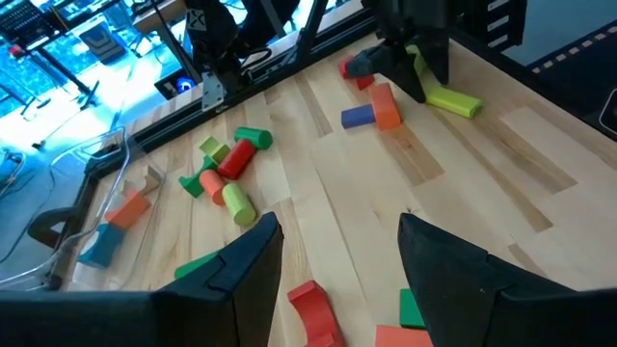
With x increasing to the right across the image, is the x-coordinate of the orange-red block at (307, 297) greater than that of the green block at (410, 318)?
no

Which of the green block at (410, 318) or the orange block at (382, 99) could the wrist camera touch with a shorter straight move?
the green block

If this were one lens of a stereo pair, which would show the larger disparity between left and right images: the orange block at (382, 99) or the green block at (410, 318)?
the green block

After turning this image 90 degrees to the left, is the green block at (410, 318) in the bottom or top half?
top

